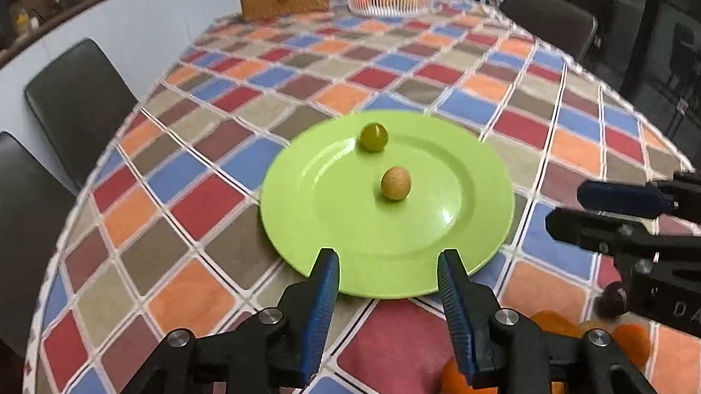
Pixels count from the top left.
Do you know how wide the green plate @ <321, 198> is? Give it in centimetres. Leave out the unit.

21

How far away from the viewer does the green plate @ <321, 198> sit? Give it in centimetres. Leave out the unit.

28

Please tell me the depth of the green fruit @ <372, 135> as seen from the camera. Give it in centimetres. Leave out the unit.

31

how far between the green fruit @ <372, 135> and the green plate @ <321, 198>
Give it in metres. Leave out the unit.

0.08

